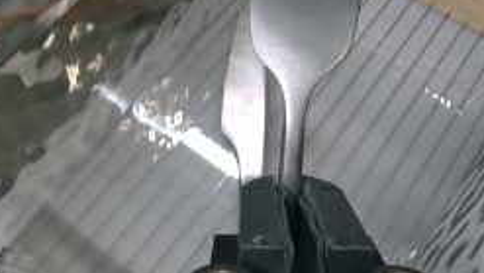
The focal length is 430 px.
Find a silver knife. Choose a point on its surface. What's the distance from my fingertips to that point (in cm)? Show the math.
Where the fingertips would meet: at (278, 203), depth ≈ 11.2 cm
Silver knife: at (243, 95), depth ≈ 20.5 cm
Forward = object depth - fingertip depth = 20.5 - 11.2 = 9.3 cm
Right of the fingertips ≈ -0.9 cm
Down from the fingertips ≈ -4.7 cm
Total distance = sqrt(forward^2 + right^2 + down^2) = sqrt(9.3^2 + (-0.9)^2 + (-4.7)^2) = 10.5 cm
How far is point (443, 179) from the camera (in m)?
0.197
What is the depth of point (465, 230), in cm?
15.0
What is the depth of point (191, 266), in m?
0.182
